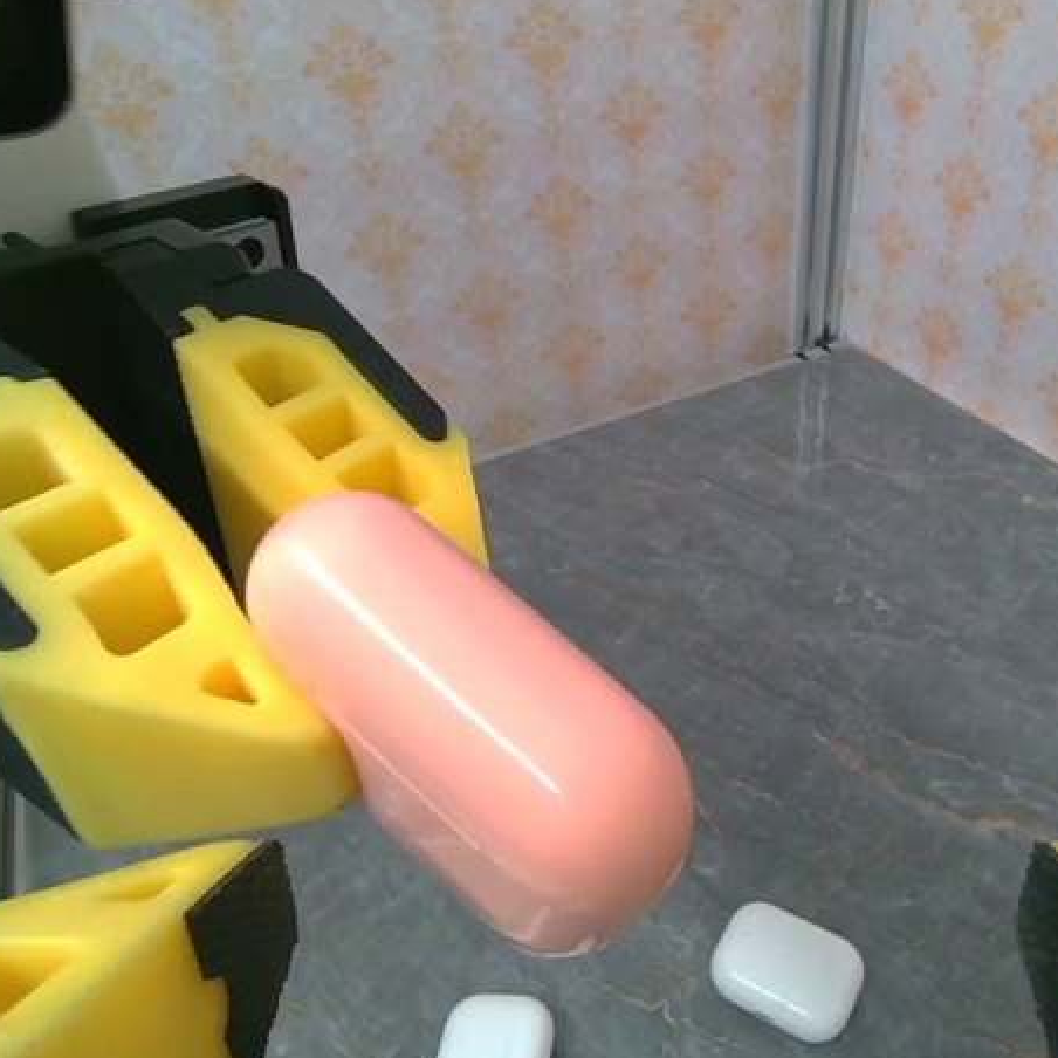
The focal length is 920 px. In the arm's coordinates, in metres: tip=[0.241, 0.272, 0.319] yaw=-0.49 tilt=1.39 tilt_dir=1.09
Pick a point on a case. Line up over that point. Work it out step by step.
Case: at (481, 715)
Spot straight below the gripper: (656, 886)
Error right in the picture ≈ -0.018 m
Error up in the picture ≈ 0.010 m
Picture right, in the arm's axes = (cos(yaw), sin(yaw)) = (cos(-0.49), sin(-0.49)) = (0.882, -0.471)
Picture up, in the arm's axes = (-sin(yaw), cos(yaw)) = (0.471, 0.882)
Move = error right × picture right + error up × picture up = -0.018 × (0.882, -0.471) + 0.010 × (0.471, 0.882) = (-0.011, 0.017) m
Target = tip + move = (0.241, 0.272) + (-0.011, 0.017) = (0.230, 0.289) m
Length of the move = √((-0.011)² + 0.017²) = 0.02025 m
Lined up before moving (within 0.02 m)? 0.02025 ≥ 0.02, so no
